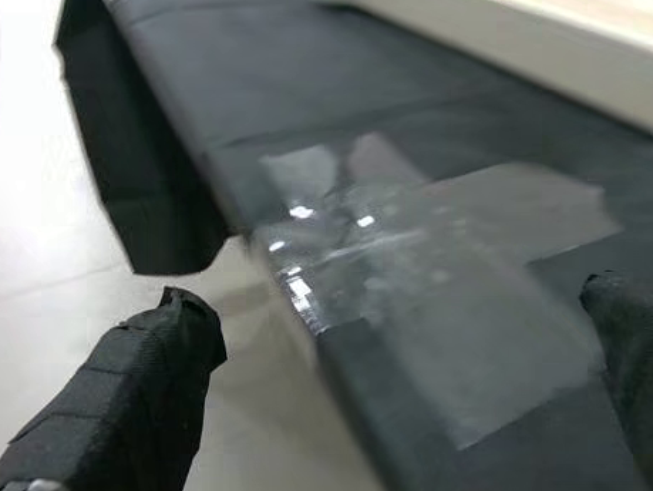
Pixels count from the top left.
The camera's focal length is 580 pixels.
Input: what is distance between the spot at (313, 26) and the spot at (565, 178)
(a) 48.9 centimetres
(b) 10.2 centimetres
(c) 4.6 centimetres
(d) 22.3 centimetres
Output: d
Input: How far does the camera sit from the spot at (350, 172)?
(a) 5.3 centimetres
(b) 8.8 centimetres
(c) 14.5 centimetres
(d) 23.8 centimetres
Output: d
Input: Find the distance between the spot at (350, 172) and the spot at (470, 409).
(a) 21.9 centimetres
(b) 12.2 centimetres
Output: b
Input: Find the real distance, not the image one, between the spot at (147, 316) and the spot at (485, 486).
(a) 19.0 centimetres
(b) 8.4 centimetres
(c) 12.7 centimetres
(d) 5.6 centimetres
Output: b
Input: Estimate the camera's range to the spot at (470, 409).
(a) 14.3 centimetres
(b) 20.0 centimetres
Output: a
